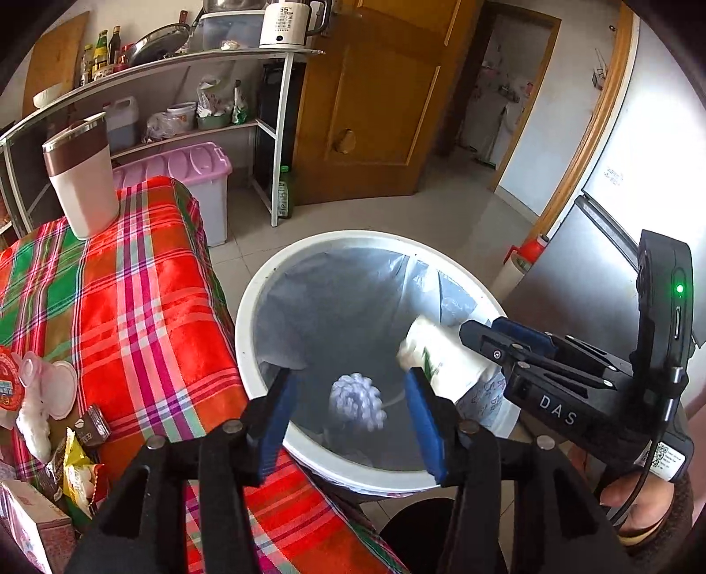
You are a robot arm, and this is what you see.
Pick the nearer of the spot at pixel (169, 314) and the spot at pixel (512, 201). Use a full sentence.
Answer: Of the spot at pixel (169, 314) and the spot at pixel (512, 201), the shallower in depth is the spot at pixel (169, 314).
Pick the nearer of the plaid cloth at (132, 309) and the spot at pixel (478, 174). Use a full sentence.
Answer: Of the plaid cloth at (132, 309) and the spot at pixel (478, 174), the shallower in depth is the plaid cloth at (132, 309).
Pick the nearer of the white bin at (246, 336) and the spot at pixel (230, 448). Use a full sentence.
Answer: Of the white bin at (246, 336) and the spot at pixel (230, 448), the shallower in depth is the spot at pixel (230, 448).
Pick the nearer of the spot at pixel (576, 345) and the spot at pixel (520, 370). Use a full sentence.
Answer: Of the spot at pixel (576, 345) and the spot at pixel (520, 370), the shallower in depth is the spot at pixel (520, 370).
